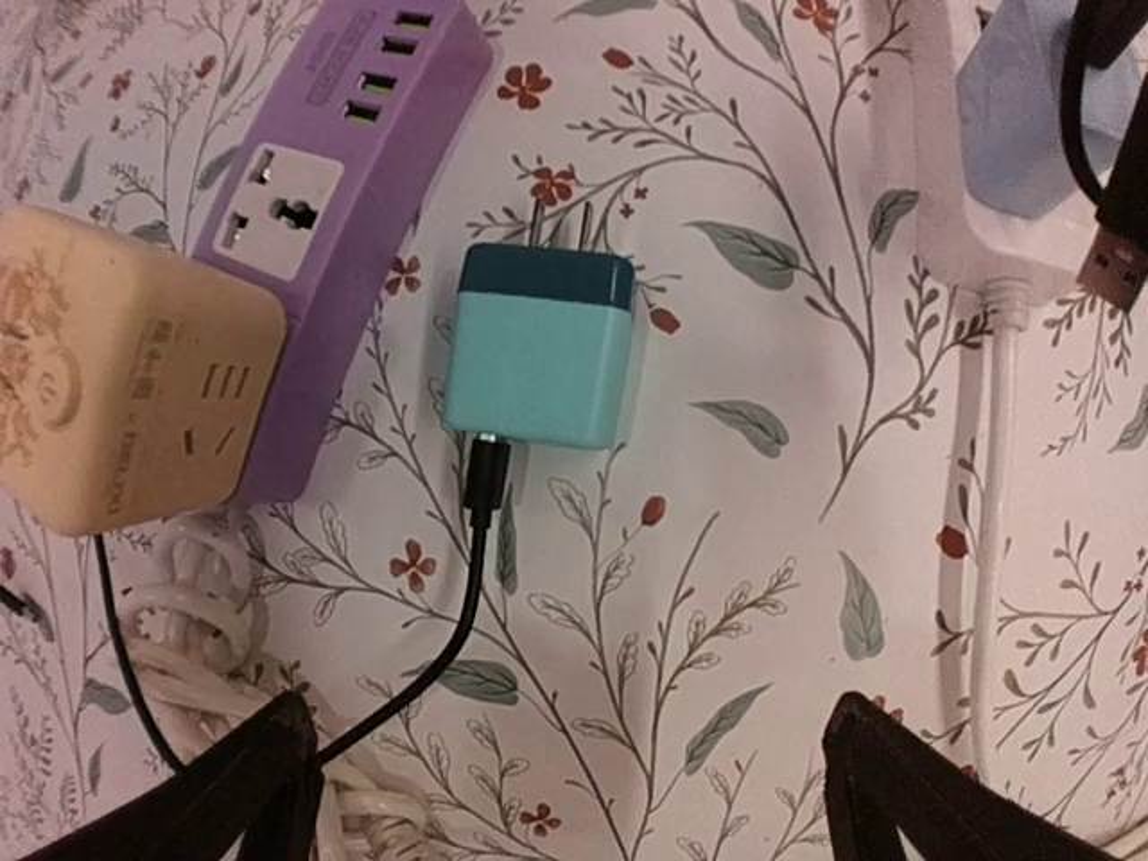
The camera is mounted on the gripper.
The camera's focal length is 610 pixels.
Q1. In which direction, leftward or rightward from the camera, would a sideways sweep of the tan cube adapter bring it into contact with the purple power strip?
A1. Rightward.

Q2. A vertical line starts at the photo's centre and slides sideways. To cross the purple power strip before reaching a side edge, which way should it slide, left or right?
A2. Left.

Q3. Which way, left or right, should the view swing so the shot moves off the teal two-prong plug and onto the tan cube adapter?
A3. Left.

